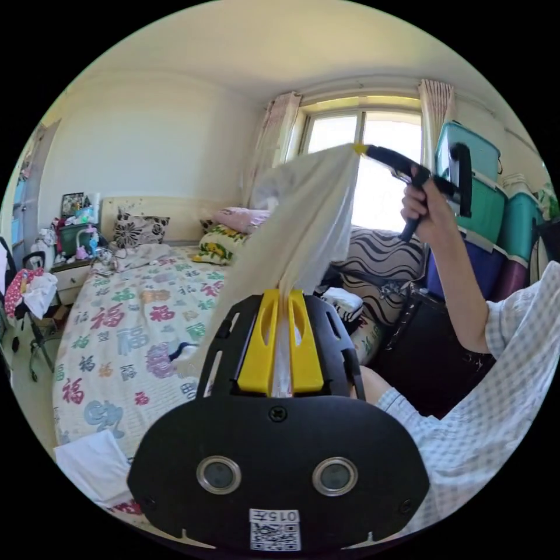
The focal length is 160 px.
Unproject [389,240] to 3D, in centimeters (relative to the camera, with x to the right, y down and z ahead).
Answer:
(84.4, -35.1, 108.5)

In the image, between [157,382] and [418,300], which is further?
[418,300]

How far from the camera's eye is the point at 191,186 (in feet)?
6.42

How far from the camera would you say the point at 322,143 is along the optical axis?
1.77 meters

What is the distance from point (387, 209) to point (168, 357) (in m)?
2.21

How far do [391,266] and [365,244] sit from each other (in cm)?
28.3

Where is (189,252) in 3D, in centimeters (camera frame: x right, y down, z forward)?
(-116.3, -42.1, 185.0)

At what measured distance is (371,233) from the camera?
121.9 cm

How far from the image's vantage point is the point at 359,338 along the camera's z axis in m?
0.94

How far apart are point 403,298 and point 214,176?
2.92m

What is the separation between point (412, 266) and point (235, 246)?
1.60 m

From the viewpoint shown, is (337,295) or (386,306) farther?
(386,306)

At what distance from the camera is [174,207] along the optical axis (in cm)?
187.4

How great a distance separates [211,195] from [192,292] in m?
1.96

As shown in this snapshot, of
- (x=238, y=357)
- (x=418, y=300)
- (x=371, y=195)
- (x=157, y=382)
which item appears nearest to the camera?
(x=238, y=357)

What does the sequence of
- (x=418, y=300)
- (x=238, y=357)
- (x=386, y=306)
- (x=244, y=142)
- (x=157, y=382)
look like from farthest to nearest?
(x=244, y=142), (x=386, y=306), (x=418, y=300), (x=157, y=382), (x=238, y=357)

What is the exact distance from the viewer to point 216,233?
177.3 cm

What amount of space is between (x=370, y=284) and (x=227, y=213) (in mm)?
1784

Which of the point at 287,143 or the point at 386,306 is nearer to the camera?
the point at 386,306

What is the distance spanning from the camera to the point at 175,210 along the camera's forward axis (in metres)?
1.90

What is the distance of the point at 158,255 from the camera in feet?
4.77

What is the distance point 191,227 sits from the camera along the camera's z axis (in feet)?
7.02

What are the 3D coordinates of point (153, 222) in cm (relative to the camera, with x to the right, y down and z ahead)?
(-161.5, -79.3, 158.8)
